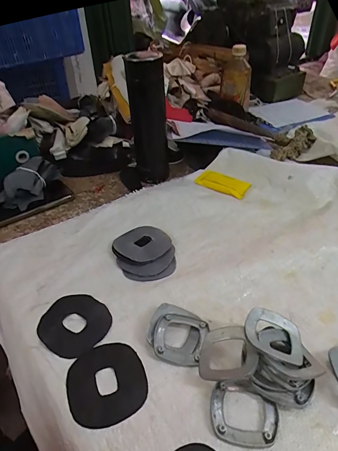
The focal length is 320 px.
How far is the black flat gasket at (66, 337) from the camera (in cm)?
38.1
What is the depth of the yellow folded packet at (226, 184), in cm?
61.1
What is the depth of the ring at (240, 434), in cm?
30.3
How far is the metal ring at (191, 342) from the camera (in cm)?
36.4
